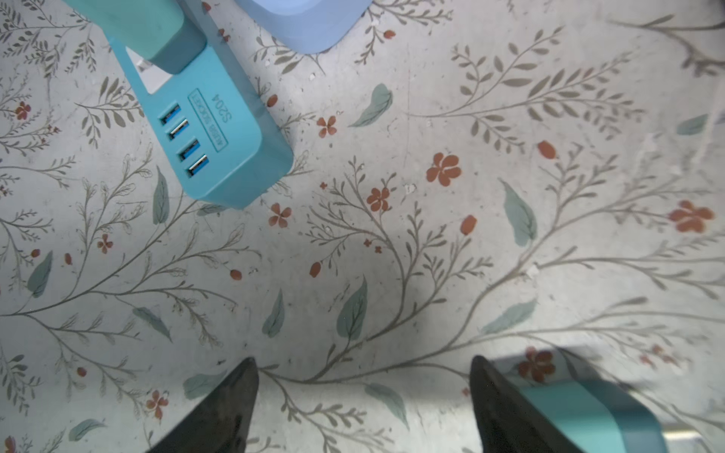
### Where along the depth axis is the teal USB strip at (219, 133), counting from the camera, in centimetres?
12.2

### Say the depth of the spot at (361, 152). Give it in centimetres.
14.0

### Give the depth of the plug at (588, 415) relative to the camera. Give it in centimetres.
9.3

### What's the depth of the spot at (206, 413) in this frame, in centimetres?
6.8

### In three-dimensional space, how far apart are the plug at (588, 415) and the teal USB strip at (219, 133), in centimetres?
18.7

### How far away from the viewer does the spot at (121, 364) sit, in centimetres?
16.3

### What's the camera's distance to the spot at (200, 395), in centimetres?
15.0

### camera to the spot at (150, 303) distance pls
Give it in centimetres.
16.1

